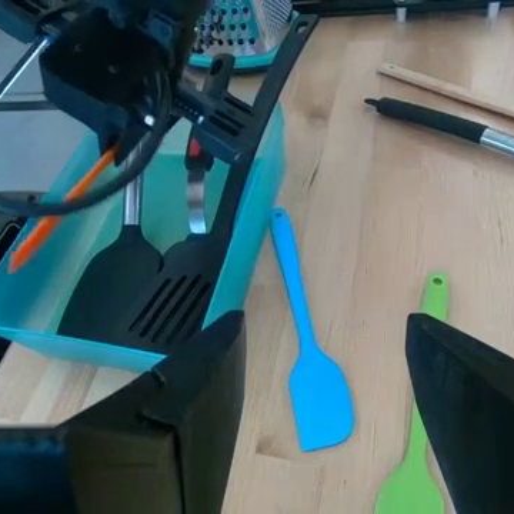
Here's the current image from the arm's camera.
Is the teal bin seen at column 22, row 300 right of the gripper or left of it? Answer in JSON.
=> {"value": "left"}
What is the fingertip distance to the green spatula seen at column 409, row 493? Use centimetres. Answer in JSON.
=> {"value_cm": 21.9}
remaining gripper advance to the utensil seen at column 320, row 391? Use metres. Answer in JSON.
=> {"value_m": 0.171}
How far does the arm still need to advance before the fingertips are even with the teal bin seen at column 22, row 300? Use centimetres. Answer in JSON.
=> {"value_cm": 25.4}
